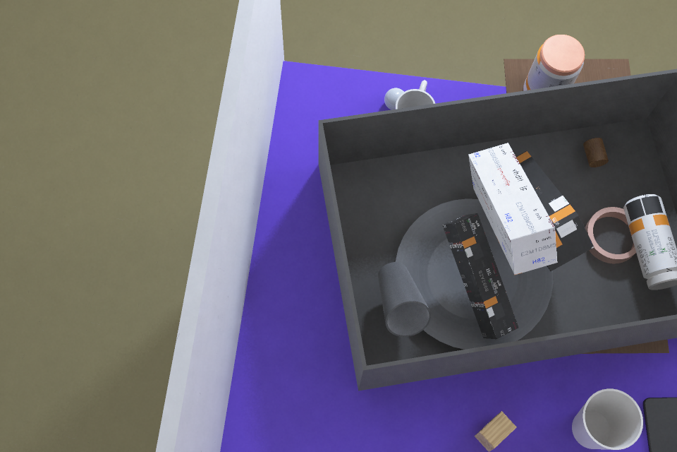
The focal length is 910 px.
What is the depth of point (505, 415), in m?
1.390
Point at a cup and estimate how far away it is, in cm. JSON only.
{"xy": [398, 294], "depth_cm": 138.3}
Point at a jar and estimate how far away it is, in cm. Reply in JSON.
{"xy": [652, 240], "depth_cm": 145.5}
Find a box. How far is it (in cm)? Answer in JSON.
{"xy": [480, 276], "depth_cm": 141.7}
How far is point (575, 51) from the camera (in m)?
1.511
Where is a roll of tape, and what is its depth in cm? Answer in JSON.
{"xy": [598, 249], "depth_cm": 151.0}
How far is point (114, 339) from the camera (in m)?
2.310
